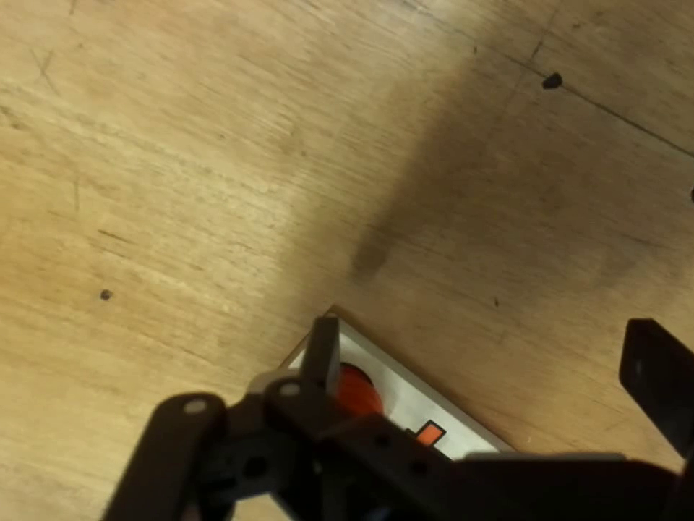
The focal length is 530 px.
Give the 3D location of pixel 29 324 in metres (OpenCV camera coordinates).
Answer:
(-0.122, 0.025, 0.214)

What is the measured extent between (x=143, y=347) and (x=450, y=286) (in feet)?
0.402

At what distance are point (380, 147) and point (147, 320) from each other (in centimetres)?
11.1

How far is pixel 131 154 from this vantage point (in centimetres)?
19.1

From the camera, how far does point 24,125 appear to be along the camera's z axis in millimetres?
190

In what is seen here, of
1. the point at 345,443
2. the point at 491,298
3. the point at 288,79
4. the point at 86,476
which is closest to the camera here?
the point at 345,443

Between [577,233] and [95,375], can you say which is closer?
[577,233]

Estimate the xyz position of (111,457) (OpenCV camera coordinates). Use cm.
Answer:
(-9.9, 8.4, 23.2)

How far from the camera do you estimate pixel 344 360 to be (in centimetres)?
21.0

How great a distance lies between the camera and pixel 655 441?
217 mm

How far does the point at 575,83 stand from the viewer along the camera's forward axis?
0.572ft

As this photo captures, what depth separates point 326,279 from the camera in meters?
0.202

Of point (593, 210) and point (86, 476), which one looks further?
point (86, 476)

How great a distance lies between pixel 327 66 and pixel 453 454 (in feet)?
0.527

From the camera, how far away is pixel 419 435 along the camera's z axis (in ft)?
0.713

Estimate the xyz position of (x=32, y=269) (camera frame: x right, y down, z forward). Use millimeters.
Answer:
(-117, 3, 207)

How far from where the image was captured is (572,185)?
0.185 metres

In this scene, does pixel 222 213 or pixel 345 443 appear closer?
pixel 345 443

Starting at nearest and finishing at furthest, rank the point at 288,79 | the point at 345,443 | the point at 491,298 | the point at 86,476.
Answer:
the point at 345,443 → the point at 288,79 → the point at 491,298 → the point at 86,476

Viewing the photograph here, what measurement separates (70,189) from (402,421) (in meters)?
0.153

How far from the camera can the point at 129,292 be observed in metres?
0.208

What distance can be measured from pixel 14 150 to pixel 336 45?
11.7cm

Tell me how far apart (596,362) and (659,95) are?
10.3 centimetres
